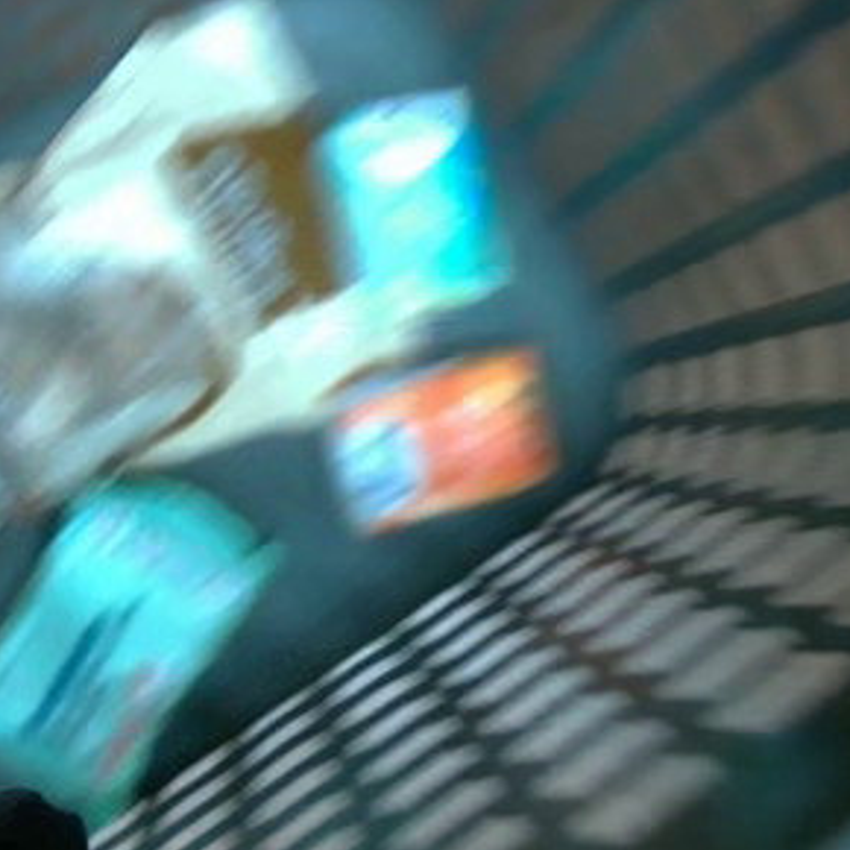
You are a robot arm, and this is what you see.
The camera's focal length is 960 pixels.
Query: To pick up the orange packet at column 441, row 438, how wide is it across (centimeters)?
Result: About 5.3 centimeters.
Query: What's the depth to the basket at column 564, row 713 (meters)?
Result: About 0.241 meters.
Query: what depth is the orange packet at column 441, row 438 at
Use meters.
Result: About 0.367 meters.
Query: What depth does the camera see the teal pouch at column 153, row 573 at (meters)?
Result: About 0.337 meters.
